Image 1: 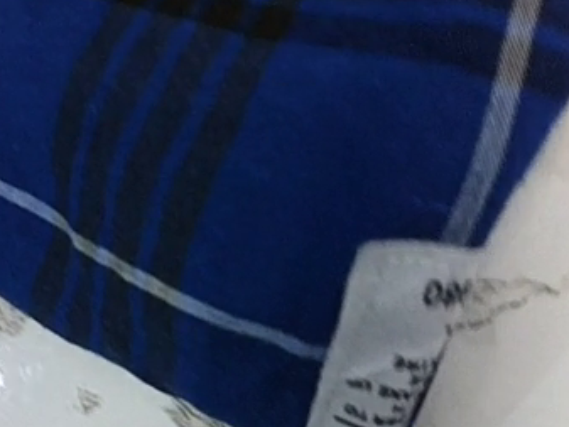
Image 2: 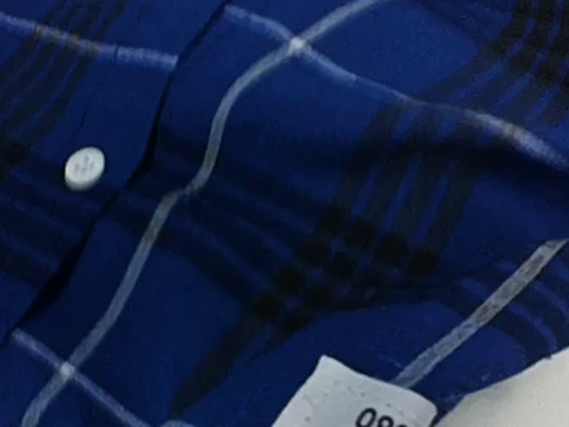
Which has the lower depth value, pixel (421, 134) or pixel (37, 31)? pixel (421, 134)
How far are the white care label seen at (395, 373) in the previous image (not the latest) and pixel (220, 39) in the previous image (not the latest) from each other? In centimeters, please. 5.8
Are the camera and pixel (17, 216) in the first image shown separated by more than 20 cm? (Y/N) N
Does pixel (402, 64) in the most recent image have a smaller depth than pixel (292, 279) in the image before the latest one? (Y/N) N
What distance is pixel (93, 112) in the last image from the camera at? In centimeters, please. 16.9
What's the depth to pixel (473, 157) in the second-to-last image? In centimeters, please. 7.2
